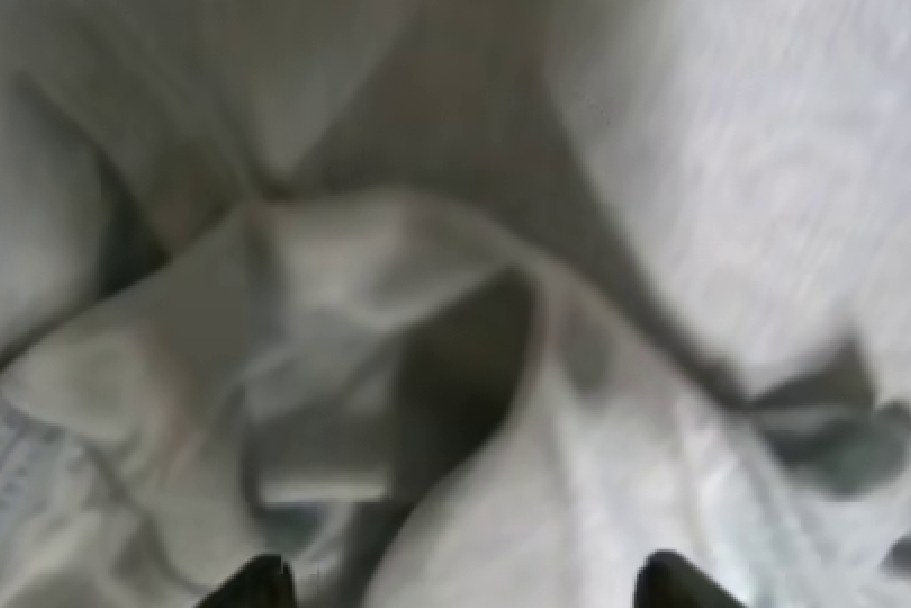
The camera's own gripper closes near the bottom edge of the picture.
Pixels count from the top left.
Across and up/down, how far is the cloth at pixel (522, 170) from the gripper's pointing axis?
right: 12 mm; up: 37 mm
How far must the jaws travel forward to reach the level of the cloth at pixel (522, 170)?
around 74 mm
